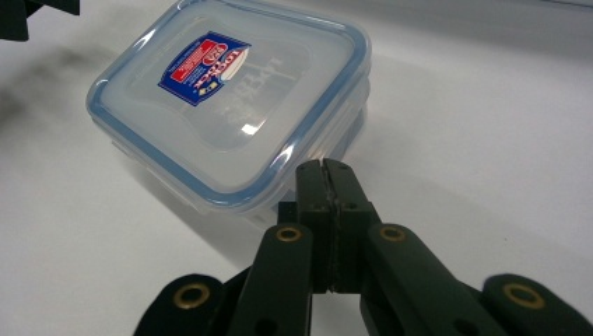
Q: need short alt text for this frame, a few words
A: Gripper near a clear plastic container
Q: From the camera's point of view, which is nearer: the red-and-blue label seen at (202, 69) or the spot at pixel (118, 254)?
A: The red-and-blue label seen at (202, 69)
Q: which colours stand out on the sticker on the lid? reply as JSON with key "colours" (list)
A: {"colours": ["red", "blue", "white"]}
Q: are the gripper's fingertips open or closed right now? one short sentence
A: The fingertips are closed together.
